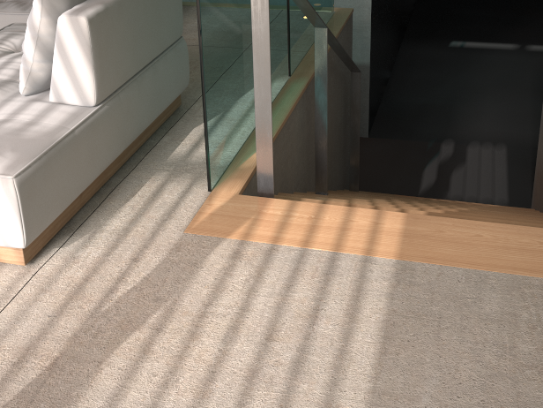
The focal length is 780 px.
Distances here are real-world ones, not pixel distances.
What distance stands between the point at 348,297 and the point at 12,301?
1079mm

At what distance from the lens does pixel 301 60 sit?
14.9 feet

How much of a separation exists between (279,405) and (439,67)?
7210 millimetres

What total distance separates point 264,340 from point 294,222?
0.67 meters

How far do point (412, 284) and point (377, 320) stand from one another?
0.22 m

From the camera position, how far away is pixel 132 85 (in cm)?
327

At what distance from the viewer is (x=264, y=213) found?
9.87 feet

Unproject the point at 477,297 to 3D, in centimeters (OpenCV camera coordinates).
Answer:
(65, 29, 253)

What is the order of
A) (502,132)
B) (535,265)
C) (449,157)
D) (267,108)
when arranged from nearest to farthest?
(535,265)
(267,108)
(449,157)
(502,132)

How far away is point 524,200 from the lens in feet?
20.0

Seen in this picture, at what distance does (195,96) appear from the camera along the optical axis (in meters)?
4.09

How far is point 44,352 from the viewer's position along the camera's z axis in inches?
91.9

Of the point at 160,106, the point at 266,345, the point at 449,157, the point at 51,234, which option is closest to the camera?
the point at 266,345

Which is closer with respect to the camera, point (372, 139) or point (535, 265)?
point (535, 265)

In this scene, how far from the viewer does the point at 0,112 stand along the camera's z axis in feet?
9.68

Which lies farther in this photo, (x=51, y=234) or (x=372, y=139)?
(x=372, y=139)

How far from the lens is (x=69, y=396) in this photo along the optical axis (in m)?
2.18

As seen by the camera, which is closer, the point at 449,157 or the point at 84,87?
the point at 84,87

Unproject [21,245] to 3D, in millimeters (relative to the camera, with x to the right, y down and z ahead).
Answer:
(-834, 138, 2619)

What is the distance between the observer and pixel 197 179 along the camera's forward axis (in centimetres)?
326

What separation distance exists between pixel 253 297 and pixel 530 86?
6.49 meters

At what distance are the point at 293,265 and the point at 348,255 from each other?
0.66 feet

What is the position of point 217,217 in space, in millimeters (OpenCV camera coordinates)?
(-206, 50, 2988)
